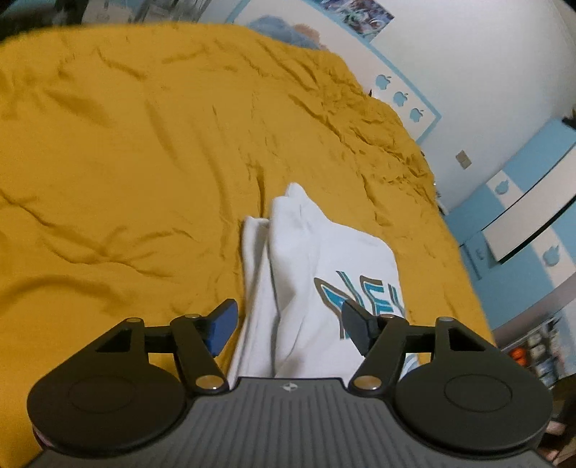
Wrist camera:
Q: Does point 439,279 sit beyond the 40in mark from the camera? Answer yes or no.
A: no
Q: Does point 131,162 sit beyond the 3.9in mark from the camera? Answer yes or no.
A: yes
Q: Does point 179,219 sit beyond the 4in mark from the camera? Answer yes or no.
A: yes
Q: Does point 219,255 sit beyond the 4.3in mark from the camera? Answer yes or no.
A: yes
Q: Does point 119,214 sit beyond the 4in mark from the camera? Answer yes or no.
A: yes
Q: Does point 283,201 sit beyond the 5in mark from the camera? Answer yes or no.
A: yes
